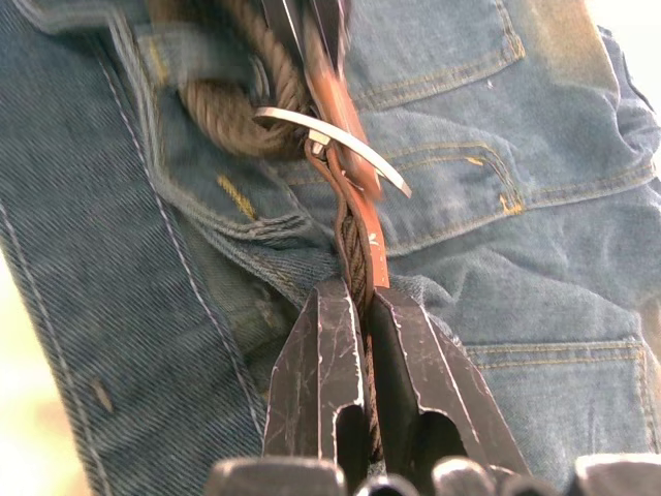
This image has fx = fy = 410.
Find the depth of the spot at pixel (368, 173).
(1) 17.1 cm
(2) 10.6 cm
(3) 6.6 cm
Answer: 2
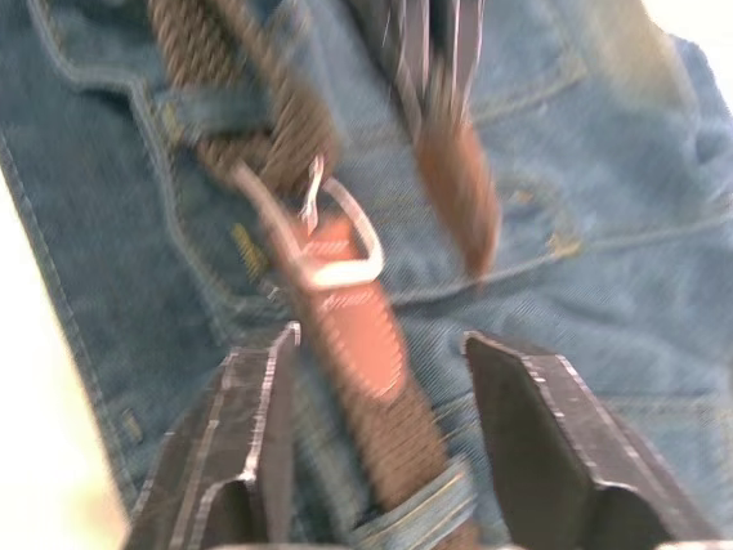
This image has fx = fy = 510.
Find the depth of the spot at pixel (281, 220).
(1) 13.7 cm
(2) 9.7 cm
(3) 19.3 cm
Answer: 1
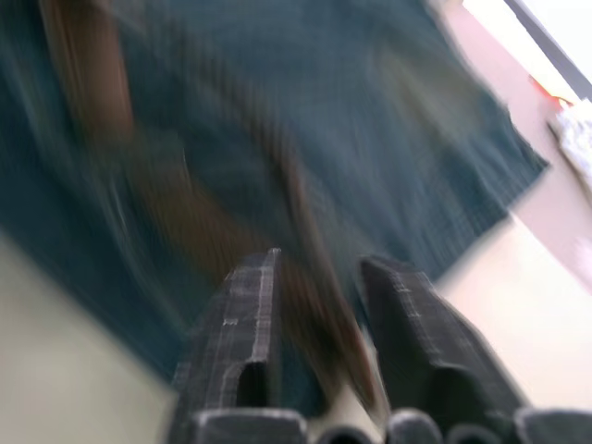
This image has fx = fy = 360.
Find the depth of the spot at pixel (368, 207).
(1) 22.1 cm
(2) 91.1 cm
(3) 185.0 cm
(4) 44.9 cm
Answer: 1
